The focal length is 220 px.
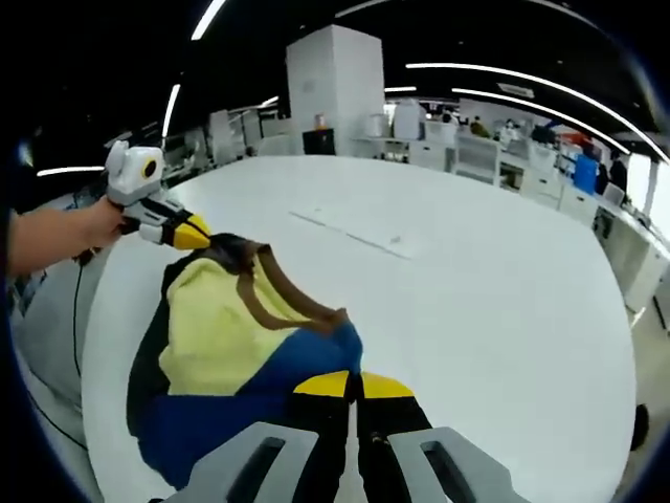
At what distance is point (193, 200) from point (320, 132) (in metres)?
2.13

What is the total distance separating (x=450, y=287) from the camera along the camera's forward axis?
0.25 m

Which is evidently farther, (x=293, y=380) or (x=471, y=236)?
(x=471, y=236)

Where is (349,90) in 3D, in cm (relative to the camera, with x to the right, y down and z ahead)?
(4.0, -229.7, 220.1)

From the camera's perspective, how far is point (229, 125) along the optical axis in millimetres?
4237

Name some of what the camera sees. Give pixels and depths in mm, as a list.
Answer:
- white bench [471,304]: 226 mm

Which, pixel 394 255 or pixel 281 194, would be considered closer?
pixel 394 255

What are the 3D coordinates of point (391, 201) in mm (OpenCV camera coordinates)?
(104, -153, 490)

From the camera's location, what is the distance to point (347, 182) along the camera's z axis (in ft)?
2.08

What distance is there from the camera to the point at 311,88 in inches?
89.93

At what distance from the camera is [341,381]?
0.09 m

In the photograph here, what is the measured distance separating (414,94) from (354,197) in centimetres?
615.9

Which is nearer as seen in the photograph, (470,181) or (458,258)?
(458,258)

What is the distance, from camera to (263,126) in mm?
4488

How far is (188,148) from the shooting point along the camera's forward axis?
385.4cm

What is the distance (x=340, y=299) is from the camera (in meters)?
0.25

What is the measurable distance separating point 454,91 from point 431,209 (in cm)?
650.2

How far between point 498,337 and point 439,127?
229.9 centimetres
